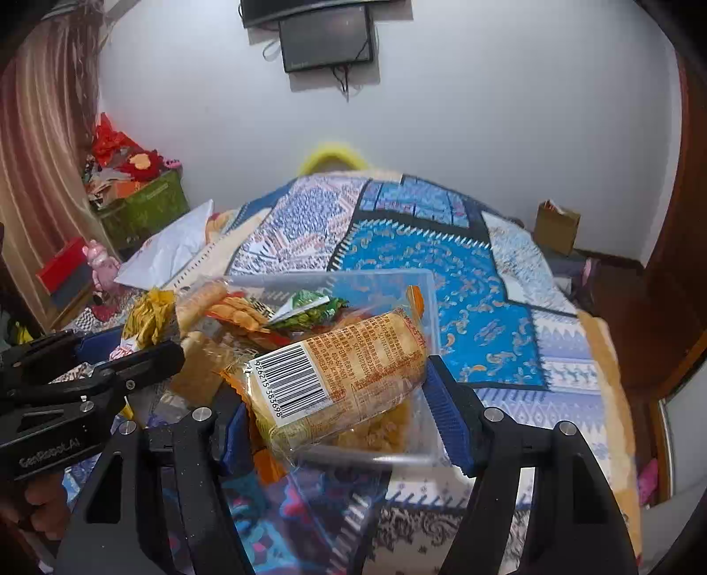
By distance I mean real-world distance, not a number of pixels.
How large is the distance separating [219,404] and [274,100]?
1.407 m

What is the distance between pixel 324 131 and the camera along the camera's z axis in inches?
44.66

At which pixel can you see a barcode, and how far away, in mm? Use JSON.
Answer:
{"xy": [292, 383], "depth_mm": 86}

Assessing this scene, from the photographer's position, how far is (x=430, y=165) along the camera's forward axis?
1146 mm

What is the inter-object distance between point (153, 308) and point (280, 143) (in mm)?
1334

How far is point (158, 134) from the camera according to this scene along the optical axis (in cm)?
120.5

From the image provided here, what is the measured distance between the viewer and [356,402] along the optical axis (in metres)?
0.092

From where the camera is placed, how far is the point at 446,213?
435 millimetres

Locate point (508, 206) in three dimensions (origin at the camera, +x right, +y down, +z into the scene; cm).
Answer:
(83.6, -44.6, 117.0)

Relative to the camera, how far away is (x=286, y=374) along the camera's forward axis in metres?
0.087

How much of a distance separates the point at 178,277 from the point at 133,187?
1.207 meters

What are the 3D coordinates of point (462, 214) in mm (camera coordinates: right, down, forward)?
(209, -140, 442)

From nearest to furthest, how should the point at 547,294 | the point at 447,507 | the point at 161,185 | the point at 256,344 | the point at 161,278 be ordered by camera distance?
the point at 447,507 → the point at 256,344 → the point at 547,294 → the point at 161,278 → the point at 161,185

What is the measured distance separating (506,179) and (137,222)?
6.267 feet

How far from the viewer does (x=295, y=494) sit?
168 mm

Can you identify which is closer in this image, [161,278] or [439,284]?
[439,284]

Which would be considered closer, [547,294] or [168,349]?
[168,349]

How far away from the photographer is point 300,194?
0.497 meters
